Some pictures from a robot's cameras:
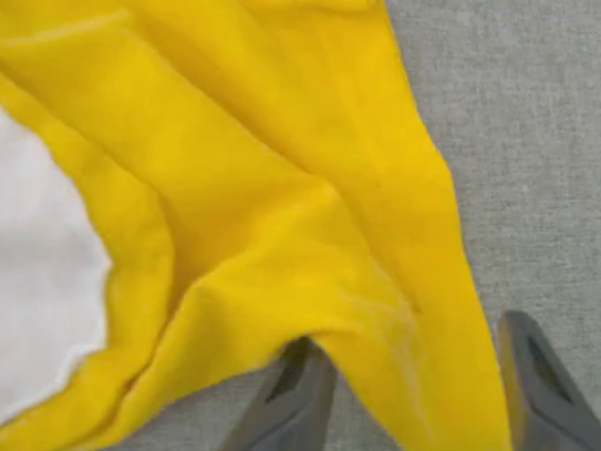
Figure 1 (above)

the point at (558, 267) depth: 13 centimetres
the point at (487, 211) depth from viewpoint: 13 centimetres
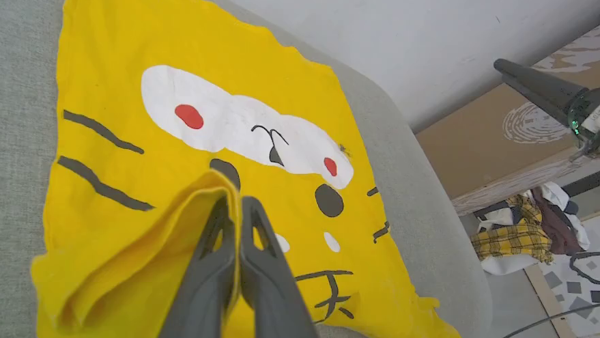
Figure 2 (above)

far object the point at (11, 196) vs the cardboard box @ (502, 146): the cardboard box @ (502, 146)
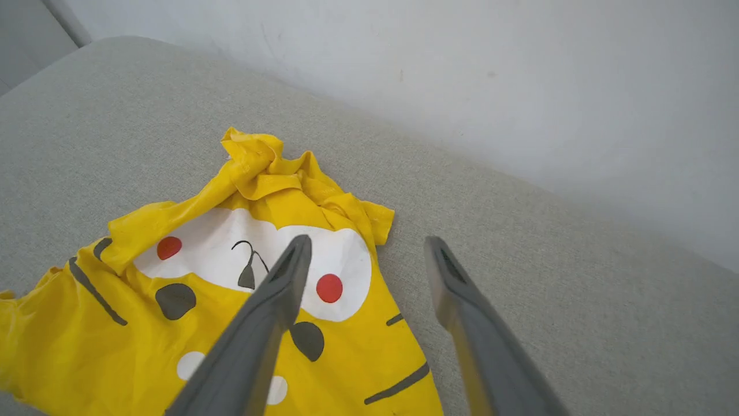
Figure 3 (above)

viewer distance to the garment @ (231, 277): 22 centimetres
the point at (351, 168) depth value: 30 centimetres
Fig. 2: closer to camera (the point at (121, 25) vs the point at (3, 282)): the point at (3, 282)
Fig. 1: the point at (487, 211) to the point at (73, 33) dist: 10 centimetres
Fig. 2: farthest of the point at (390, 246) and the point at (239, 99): the point at (390, 246)
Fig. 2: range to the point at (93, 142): 18 centimetres
